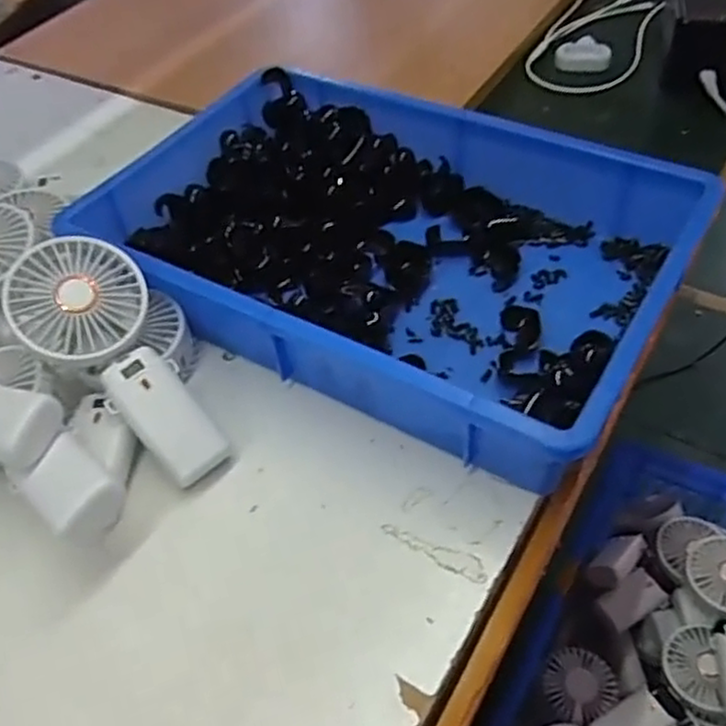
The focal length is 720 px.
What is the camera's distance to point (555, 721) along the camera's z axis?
28.98 inches

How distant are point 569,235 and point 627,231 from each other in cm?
4.9

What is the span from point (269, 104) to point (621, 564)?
638 millimetres

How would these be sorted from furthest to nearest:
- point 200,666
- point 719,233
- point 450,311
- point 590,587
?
point 719,233 > point 590,587 > point 450,311 > point 200,666

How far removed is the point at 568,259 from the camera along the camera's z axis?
60.0 cm

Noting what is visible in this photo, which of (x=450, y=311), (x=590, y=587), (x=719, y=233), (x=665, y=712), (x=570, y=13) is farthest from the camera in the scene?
(x=719, y=233)

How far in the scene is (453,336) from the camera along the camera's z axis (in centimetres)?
54.8

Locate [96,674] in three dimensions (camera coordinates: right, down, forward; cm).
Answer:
(-15.0, 17.5, 40.1)

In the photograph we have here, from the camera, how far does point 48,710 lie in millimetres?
391

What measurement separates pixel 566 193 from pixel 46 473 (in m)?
0.46

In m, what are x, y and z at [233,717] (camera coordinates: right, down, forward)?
(-0.069, 0.189, 0.379)

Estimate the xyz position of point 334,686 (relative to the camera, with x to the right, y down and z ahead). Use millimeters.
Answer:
(-16, 176, 386)

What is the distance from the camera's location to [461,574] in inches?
16.68

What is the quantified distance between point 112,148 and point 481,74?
16.20 inches

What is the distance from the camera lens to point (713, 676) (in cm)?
73.4

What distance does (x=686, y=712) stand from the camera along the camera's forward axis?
2.419 feet

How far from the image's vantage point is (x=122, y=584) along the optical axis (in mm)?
431

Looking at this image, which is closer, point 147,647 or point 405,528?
point 147,647

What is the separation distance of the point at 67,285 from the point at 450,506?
286mm

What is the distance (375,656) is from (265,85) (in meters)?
0.54

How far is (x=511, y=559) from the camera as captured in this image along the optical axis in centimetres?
42.9
